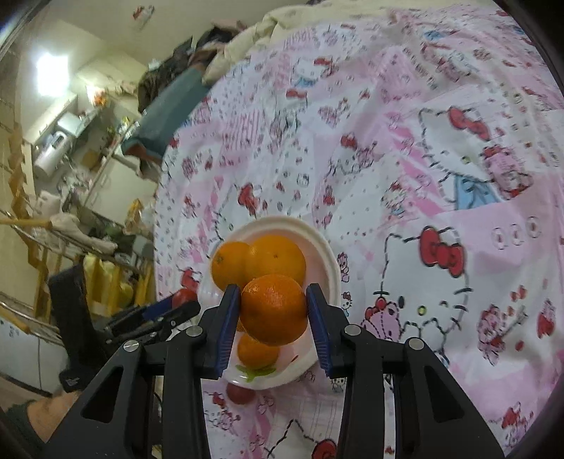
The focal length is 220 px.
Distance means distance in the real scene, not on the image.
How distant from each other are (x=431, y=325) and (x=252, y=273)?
167 mm

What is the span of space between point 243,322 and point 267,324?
0.053 ft

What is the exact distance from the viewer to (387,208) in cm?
18.2

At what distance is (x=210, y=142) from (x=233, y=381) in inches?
17.36

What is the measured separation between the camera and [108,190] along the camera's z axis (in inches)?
73.91

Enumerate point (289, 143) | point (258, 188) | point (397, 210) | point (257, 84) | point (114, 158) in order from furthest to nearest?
1. point (114, 158)
2. point (257, 84)
3. point (258, 188)
4. point (289, 143)
5. point (397, 210)

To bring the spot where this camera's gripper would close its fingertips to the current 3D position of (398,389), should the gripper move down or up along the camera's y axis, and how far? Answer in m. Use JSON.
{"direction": "down", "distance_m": 0.019}

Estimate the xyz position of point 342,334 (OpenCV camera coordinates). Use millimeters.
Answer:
(26, 38, 74)

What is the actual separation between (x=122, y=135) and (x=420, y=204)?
3044mm

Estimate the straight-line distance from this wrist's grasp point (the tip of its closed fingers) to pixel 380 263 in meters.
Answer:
0.100

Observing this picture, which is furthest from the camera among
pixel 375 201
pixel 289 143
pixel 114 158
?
pixel 114 158

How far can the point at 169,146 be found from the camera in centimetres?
44.0

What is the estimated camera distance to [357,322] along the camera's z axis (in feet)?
0.551

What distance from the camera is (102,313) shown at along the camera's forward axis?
3.927 ft

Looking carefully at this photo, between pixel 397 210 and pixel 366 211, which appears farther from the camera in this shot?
pixel 366 211

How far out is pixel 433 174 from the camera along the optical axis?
0.160 metres

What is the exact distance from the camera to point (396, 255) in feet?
0.522

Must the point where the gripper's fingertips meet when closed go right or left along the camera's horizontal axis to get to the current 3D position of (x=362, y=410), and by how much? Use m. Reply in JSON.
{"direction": "right", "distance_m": 0.023}

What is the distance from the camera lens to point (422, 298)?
5.22 inches

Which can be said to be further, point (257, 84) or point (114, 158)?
point (114, 158)

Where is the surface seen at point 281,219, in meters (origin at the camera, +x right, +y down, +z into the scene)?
(0.010, -0.018, 0.248)

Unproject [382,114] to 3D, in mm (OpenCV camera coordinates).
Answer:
(143, -157, 227)

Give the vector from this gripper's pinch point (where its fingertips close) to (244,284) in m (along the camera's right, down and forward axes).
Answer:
(-0.033, 0.018, 0.108)

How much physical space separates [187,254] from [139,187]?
2.469 m

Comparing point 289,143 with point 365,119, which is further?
point 289,143

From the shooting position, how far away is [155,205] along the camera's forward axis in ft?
1.441

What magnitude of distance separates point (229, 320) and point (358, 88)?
1.173 ft
